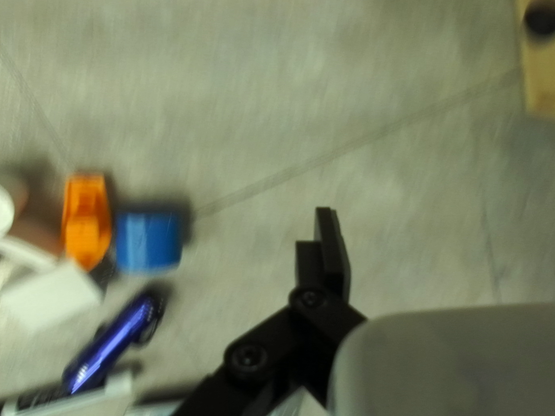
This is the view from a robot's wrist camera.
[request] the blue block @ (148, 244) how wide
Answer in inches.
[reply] 1.7 in
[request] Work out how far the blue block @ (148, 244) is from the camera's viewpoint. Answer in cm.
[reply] 28.0 cm
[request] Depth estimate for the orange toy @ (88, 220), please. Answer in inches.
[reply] 10.2 in
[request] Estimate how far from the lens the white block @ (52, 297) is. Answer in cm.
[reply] 27.9 cm
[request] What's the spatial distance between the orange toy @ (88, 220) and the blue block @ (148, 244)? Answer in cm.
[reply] 4.1 cm
